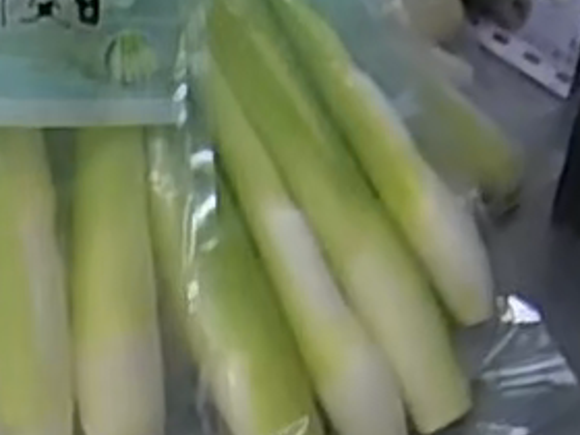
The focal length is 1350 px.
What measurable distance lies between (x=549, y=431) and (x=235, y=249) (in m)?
0.189

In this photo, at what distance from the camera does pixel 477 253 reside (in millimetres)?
665

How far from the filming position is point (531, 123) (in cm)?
82.6

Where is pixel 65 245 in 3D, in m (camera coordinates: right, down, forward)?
(-0.103, 0.013, 0.619)

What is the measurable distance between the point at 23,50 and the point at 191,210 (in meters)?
0.107

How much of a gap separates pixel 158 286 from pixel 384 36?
17.1 centimetres

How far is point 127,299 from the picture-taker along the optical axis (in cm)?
62.2

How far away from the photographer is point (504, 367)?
0.664 m

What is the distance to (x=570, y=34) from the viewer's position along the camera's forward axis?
0.854m

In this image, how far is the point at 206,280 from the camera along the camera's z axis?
2.062 feet

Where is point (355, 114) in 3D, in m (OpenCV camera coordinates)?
(0.033, -0.051, 0.673)

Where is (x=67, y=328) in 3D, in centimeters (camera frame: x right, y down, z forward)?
(-10.1, 5.0, 61.1)

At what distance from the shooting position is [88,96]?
0.599m

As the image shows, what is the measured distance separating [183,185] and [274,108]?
0.233 feet

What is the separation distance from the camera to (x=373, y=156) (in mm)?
671

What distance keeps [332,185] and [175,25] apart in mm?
110

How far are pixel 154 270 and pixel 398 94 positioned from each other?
153 mm

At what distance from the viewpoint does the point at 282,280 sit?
634 millimetres
